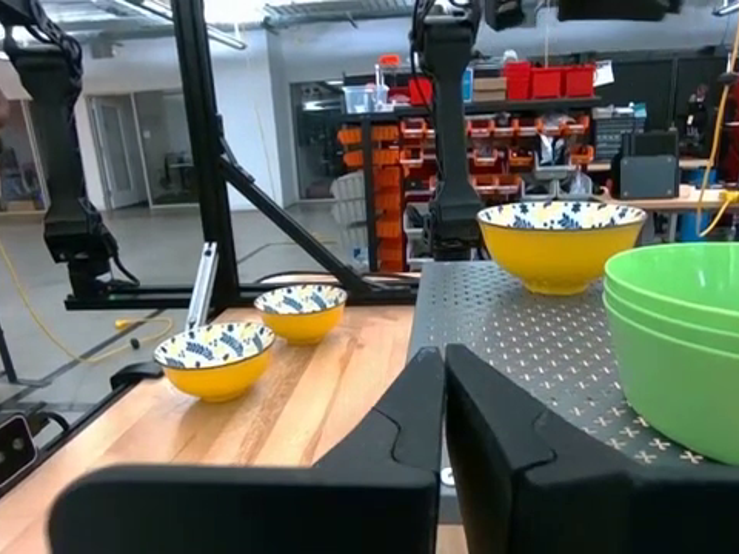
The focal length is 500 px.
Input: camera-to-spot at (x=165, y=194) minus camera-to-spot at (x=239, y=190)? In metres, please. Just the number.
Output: 4.01
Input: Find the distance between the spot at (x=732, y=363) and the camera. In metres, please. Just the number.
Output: 0.15
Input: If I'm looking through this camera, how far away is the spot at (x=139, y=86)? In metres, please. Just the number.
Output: 4.68
